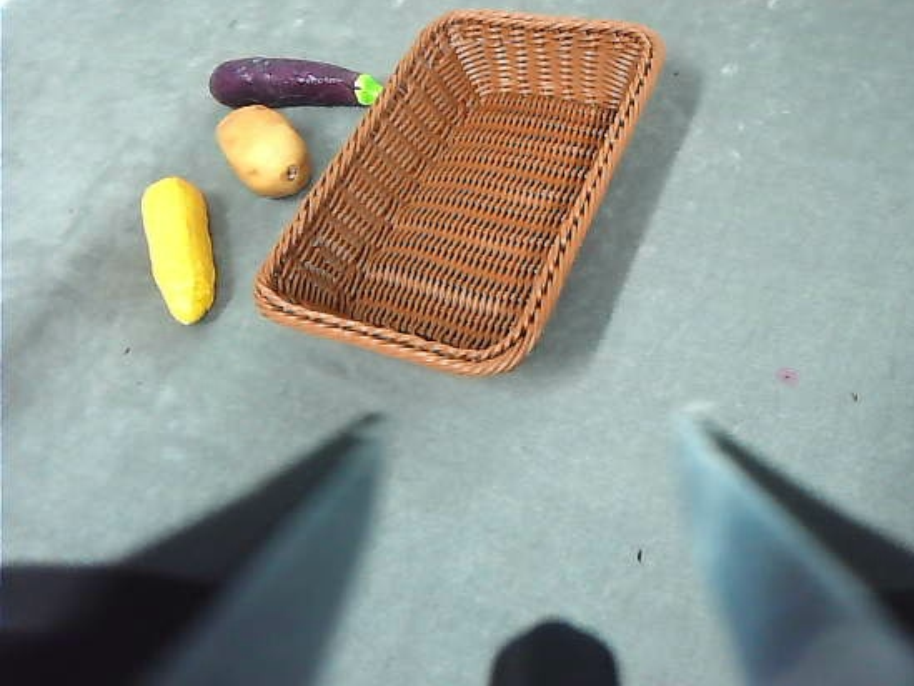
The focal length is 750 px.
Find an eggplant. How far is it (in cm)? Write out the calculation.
Location: (242, 82)
Endpoints: (295, 59), (295, 105)
Apparent size = 105 - 59 = 46 px
Actual size ~ 3.9 cm
Depth = focal length * actual size / apparent size = 750 * 3.9 / 46 = 63.6 cm
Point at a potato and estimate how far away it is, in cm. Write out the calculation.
Location: (260, 144)
Endpoints: (234, 110), (296, 192)
Apparent size = sqrt((296 - 234)**2 + (192 - 110)**2) = 103 px
Actual size ~ 8.3 cm
Depth = focal length * actual size / apparent size = 750 * 8.3 / 103 = 60.4 cm
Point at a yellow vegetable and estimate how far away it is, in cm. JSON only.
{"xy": [172, 203], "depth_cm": 56.2}
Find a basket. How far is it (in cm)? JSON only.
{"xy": [427, 252], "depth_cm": 53.0}
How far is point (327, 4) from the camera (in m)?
0.741
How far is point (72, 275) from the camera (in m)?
0.596
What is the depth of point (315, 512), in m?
0.201
